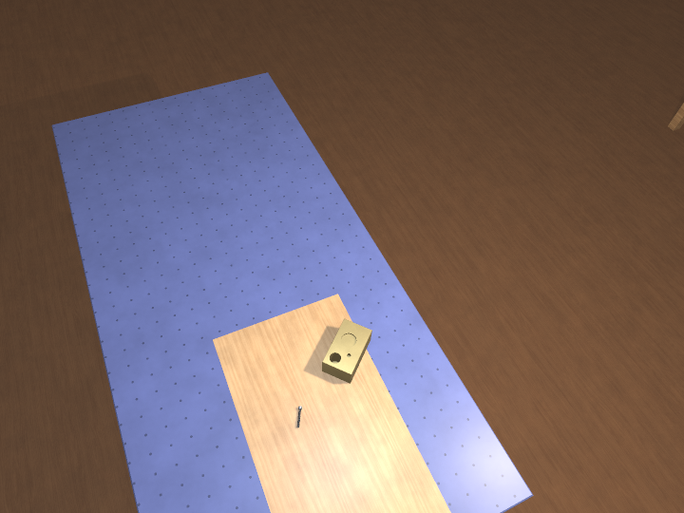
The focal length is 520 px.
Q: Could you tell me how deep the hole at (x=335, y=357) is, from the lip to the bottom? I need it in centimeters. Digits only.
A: 3.4
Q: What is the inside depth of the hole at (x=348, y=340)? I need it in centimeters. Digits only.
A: 0.3
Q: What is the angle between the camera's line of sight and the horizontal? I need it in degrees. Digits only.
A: 54
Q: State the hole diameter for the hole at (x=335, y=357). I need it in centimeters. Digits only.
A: 1.9
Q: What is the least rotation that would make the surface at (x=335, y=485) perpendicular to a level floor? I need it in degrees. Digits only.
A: 90
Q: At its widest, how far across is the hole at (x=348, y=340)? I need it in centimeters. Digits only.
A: 2.6
